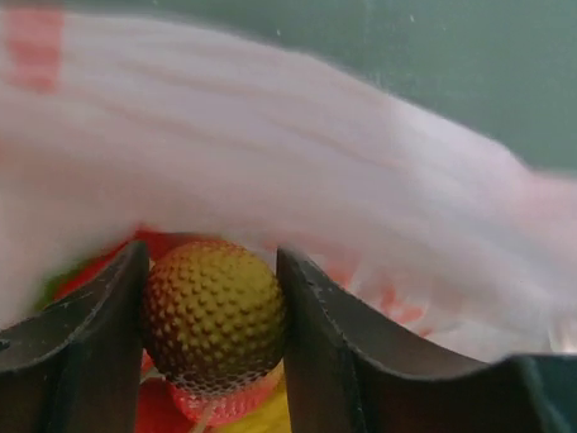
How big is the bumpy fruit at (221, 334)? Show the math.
Real span ≈ 3.6 cm
Opposite edges: (178, 247), (246, 384)
Apparent span = √((246 − 178)² + (384 − 247)²) = 153 px
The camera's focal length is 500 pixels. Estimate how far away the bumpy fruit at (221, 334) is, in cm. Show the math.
Distance = focal length × real span ÷ apparent span = 500 × 3.6 ÷ 153 = 11.8 cm
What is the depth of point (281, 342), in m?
0.118
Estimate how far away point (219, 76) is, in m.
0.219
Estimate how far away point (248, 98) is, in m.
0.220
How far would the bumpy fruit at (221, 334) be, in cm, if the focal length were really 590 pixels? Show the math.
Distance = focal length × real span ÷ apparent span = 590 × 3.6 ÷ 153 = 13.9 cm
